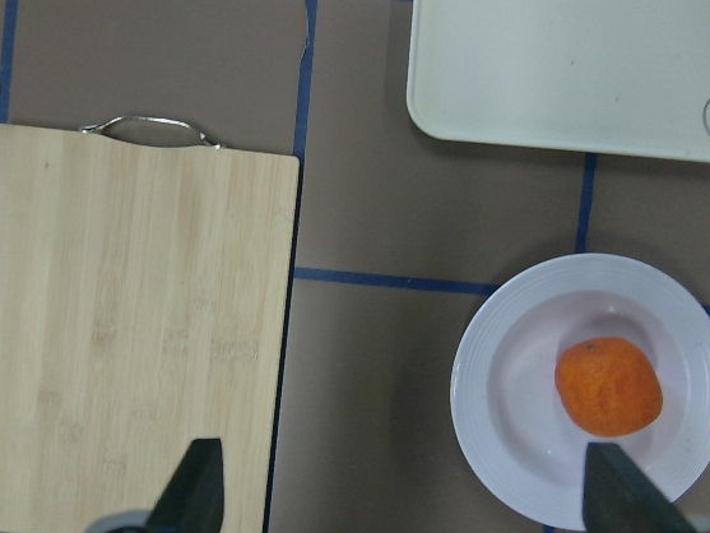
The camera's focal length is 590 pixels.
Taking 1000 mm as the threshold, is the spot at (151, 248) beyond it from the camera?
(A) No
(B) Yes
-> (A)
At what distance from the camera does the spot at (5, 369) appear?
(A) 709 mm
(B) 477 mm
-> (B)
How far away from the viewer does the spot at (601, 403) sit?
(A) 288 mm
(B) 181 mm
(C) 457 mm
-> (C)
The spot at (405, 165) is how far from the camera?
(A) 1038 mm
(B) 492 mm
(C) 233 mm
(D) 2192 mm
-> (B)
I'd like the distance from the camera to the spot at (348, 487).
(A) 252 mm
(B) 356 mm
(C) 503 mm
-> (C)
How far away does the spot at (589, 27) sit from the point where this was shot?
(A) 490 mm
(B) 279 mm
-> (A)
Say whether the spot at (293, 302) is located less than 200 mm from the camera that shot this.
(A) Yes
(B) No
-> (B)
